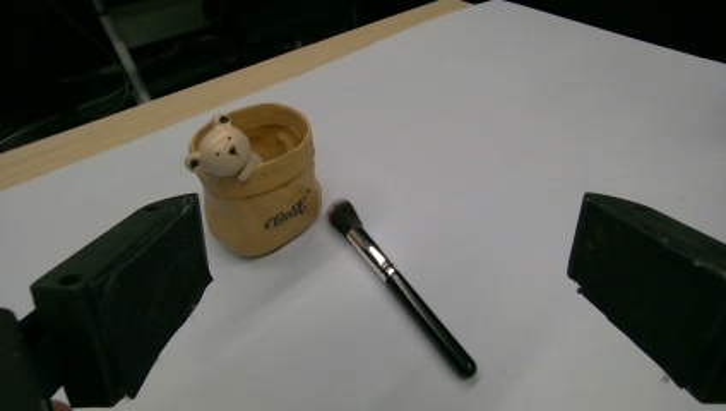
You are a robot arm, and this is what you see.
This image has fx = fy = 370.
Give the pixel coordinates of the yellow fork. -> no yellow fork visible
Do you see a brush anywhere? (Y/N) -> Y
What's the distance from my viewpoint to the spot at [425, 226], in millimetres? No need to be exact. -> 276 mm
